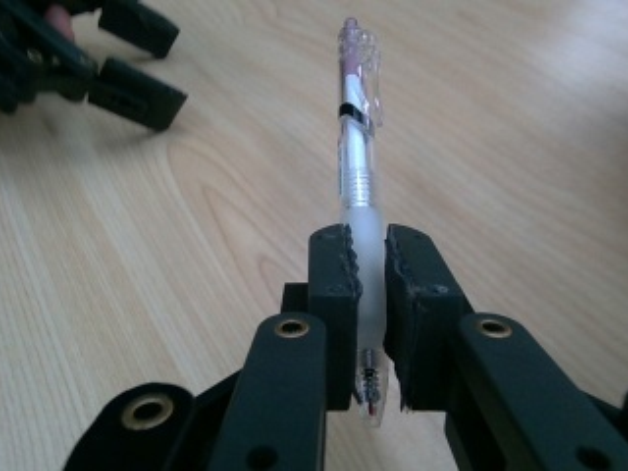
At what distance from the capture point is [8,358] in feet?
0.497

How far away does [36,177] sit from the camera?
20.8 centimetres

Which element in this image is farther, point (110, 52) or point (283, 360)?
point (110, 52)

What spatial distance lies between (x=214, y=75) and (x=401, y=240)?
0.204 metres

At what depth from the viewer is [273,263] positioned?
0.560ft

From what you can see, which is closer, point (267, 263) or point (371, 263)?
point (371, 263)

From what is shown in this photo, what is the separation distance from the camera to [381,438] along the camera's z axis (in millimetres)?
129

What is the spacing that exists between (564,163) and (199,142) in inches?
7.09

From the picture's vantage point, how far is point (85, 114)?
0.779ft

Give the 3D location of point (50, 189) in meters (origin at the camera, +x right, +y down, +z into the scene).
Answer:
(-0.122, -0.022, 0.202)

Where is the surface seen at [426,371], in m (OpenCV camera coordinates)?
(0.021, 0.025, 0.078)

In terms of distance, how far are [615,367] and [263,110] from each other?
0.196 metres

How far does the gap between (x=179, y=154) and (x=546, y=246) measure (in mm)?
173

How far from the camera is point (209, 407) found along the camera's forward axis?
0.209ft

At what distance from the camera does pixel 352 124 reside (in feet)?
0.463

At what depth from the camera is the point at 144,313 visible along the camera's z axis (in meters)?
0.160

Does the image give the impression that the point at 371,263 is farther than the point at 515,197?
No
